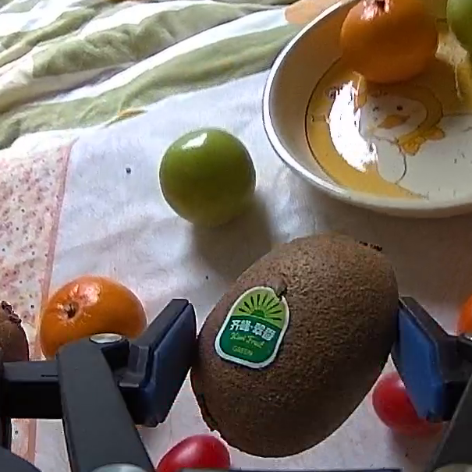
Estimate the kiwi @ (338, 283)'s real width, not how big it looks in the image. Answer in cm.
3.9
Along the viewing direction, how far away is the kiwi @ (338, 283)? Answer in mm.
127
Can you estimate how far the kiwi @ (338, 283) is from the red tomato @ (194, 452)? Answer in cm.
15.3
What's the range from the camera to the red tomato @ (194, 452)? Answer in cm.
23.3
